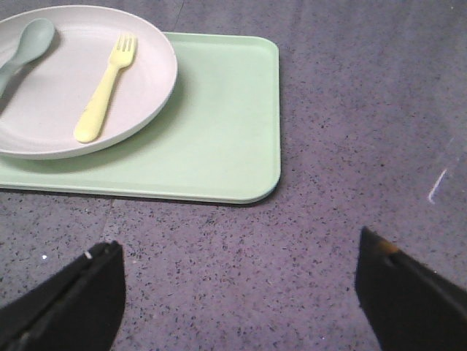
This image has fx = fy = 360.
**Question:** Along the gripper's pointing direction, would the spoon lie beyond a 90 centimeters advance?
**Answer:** No.

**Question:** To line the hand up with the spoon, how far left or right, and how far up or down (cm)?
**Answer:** Left by 23.9 centimeters, up by 6.2 centimeters.

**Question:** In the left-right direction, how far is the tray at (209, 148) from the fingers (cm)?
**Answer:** Left by 2.5 centimeters.

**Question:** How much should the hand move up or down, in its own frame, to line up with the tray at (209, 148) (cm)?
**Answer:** Down by 3.3 centimeters.

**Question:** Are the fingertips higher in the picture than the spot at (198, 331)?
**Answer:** Yes.

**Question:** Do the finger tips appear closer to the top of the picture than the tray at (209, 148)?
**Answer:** No.

